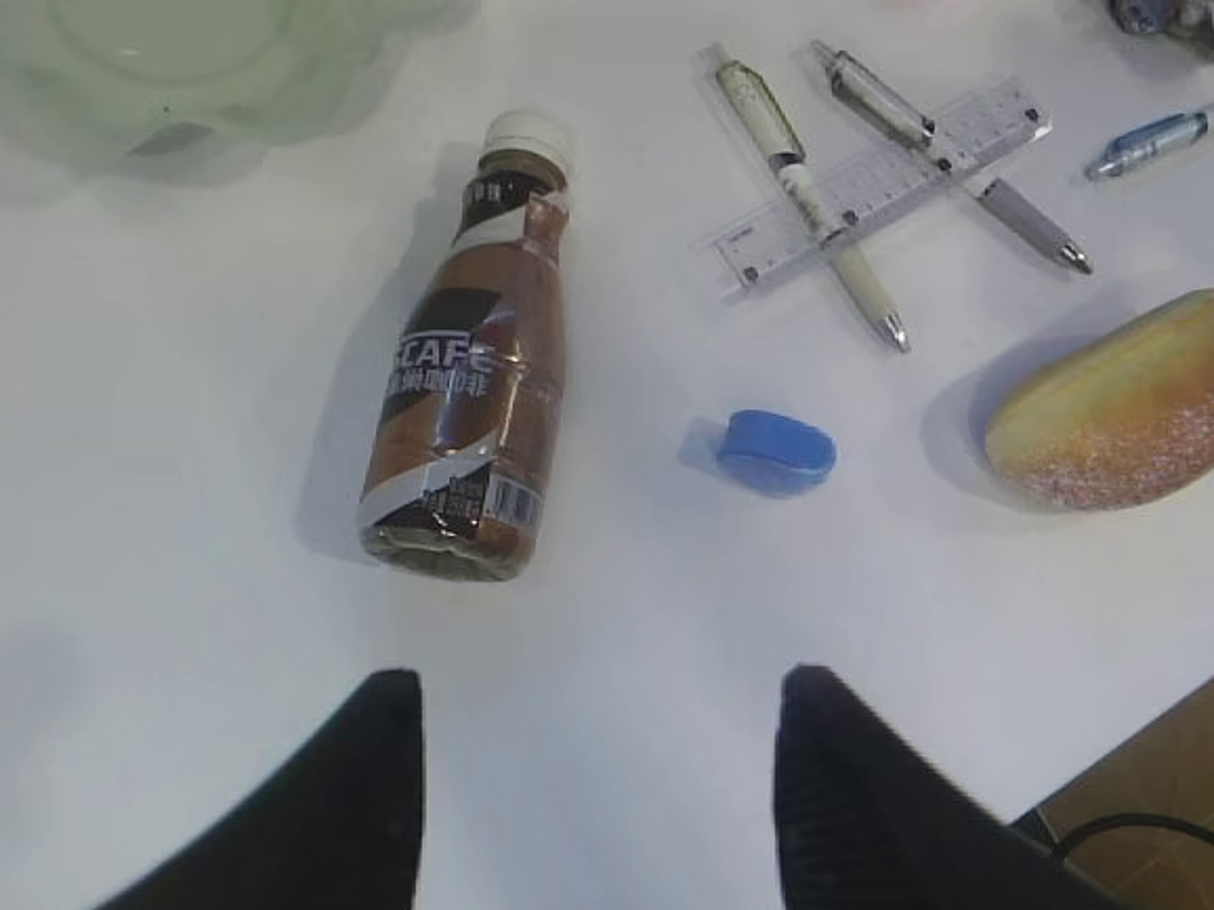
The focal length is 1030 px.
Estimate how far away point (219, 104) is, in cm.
38.8
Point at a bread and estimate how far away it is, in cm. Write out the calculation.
Location: (1143, 410)
Opposite edges: (1097, 343), (1177, 491)
Size in the image = sqrt((1177 - 1097)**2 + (491 - 343)**2) = 168 px
Real size ~ 5.9 cm
Distance from the camera = focal length * real size / size in the image = 1030 * 5.9 / 168 = 36.2 cm
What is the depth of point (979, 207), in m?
0.44
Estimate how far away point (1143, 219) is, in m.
0.45
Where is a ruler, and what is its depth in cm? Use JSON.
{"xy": [878, 188], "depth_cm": 42.2}
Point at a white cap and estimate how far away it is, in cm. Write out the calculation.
Location: (532, 131)
Opposite edges: (491, 126), (571, 149)
Size in the image = sqrt((571 - 491)**2 + (149 - 126)**2) = 83 px
Real size ~ 3.0 cm
Distance from the camera = focal length * real size / size in the image = 1030 * 3.0 / 83 = 37.2 cm
